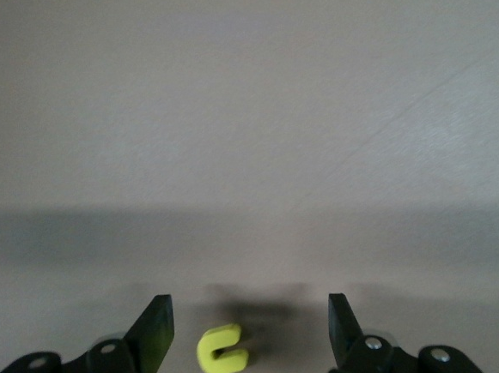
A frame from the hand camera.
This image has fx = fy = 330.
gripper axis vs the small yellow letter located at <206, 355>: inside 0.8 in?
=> No
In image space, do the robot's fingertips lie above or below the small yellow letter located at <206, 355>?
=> Above
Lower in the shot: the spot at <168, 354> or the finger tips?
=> The spot at <168, 354>
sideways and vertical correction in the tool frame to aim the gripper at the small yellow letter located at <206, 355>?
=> Left 24 mm, then down 34 mm
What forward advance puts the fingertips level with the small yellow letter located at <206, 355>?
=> 10 mm
